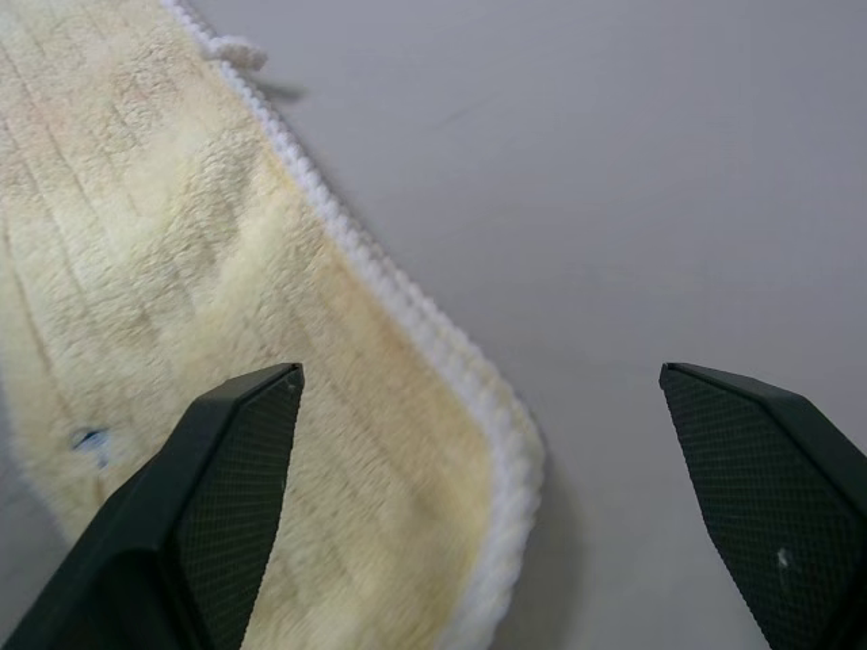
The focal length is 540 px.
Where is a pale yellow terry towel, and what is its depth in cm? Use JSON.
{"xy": [182, 256], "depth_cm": 17.6}
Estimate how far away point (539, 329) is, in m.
0.17
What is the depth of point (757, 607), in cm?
7.4
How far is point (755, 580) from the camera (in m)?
0.07
